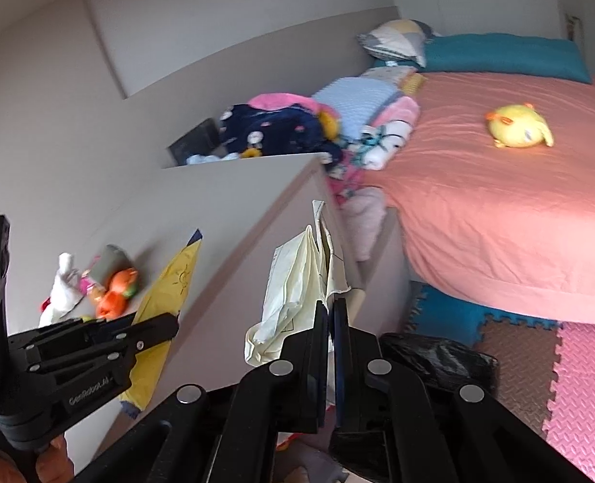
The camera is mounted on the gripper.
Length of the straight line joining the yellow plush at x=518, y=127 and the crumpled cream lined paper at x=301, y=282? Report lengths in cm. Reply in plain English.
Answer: In the real scene, the yellow plush at x=518, y=127 and the crumpled cream lined paper at x=301, y=282 are separated by 87.4 centimetres, point to point.
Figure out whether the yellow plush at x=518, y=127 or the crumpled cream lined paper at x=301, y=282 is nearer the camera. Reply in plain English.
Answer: Looking at the crumpled cream lined paper at x=301, y=282 and the yellow plush at x=518, y=127, what sits nearer the lens is the crumpled cream lined paper.
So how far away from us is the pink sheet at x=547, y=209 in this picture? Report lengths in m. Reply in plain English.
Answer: Along the camera's viewing axis, the pink sheet at x=547, y=209 is 0.517 metres out.
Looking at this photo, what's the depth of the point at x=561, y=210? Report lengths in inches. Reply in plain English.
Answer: The point at x=561, y=210 lies at roughly 19.4 inches from the camera.
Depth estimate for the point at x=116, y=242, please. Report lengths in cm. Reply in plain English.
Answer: The point at x=116, y=242 is at a depth of 47.6 centimetres.
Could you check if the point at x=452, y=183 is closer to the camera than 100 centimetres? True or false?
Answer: True.
